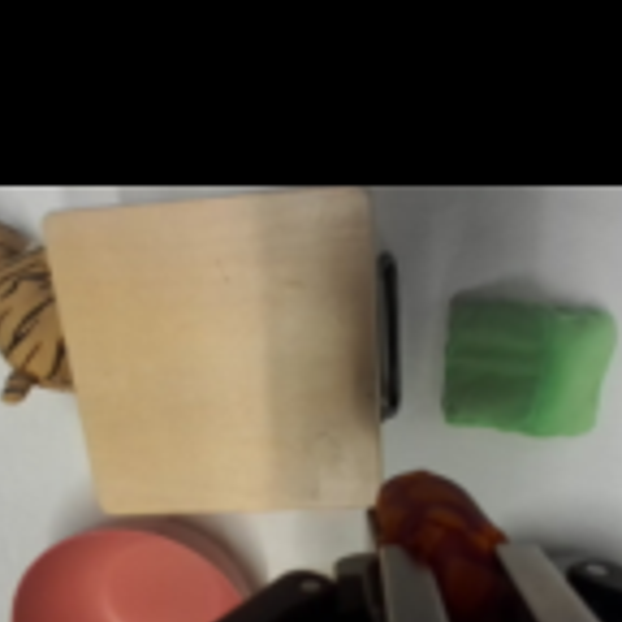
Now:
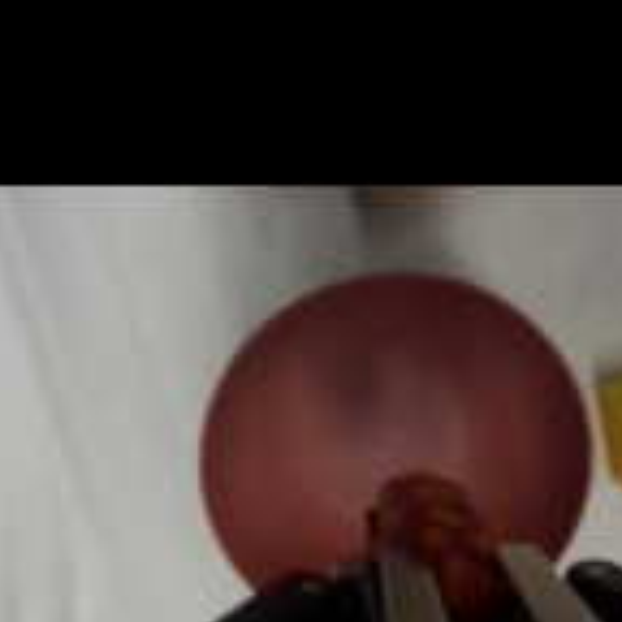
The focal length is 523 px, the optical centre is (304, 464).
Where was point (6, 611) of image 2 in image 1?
out of view
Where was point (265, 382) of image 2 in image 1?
[71, 558]
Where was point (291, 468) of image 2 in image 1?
[94, 603]
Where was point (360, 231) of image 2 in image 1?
hidden
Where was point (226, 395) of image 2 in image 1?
[33, 575]
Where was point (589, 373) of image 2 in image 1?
hidden
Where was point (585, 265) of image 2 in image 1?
[302, 515]
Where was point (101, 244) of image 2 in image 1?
out of view
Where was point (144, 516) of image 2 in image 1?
out of view
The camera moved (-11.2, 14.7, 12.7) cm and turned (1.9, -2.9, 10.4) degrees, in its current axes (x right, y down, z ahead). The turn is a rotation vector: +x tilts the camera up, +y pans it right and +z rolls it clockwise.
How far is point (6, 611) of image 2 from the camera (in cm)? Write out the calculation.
Match in image 1: out of view, so can't triangulate
Depth by eye ≈ 33.9 cm
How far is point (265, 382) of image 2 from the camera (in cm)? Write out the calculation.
Match in image 1: (71, 558)
Lens distortion: small
Without the rotation = (71, 558) rotated by (-1.9, 2.9, -10.4) degrees = (122, 612)
Shift in y = 612 - 382 = 230 px
Pixels from centre = 612 - 464 = 148 px
Depth = (focal length · move down - pixels from centre · move ahead) / shift = (523 · 14.7 - 148 · 12.7) / 230 = (7688.1 - 1879.6) / 230 = 5808.5 / 230 = 25.3 cm
